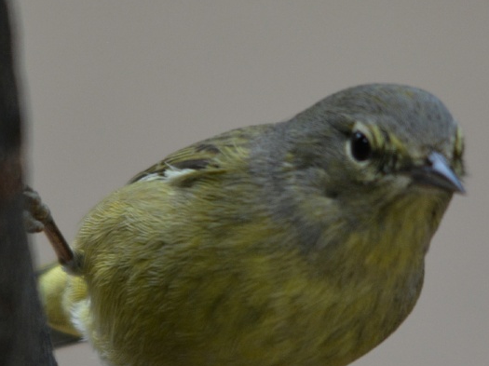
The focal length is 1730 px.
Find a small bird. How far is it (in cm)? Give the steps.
Location: (255, 256)
Opposite edges: (101, 357), (456, 126)
Span in the image = sqrt((456 - 101)^2 + (357 - 126)^2) = 424 px
True span: about 6.2 cm
Depth = focal length * true span / span in the image = 1730 * 6.2 / 424 = 25.3 cm
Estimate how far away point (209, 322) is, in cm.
25.2
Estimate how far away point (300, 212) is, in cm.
24.9
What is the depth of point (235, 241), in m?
0.252
